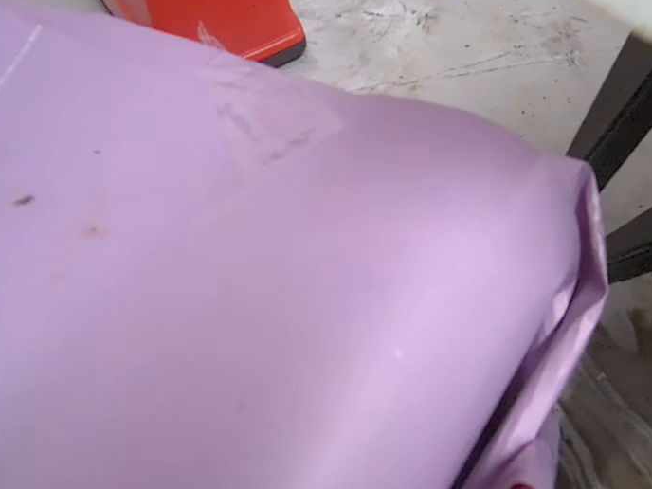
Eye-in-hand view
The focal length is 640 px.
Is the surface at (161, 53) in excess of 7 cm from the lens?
Yes
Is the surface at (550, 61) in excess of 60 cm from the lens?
No
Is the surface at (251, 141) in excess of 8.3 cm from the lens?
Yes
